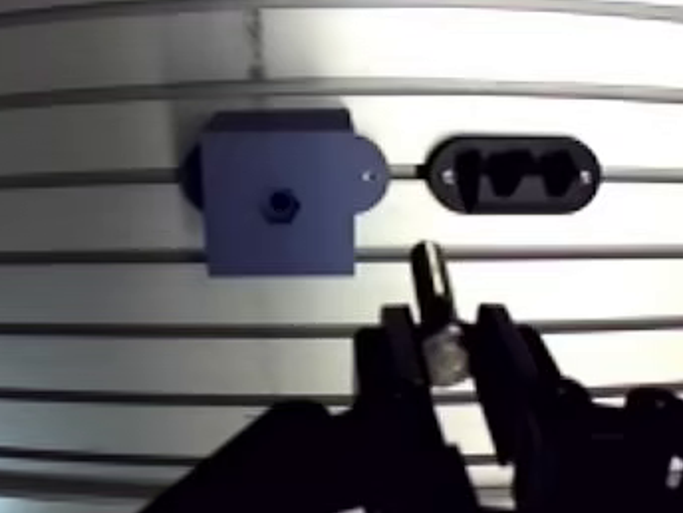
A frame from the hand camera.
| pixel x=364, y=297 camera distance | 47 cm |
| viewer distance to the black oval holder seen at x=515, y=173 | 42 cm |
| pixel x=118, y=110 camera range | 42 cm |
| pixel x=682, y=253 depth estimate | 46 cm |
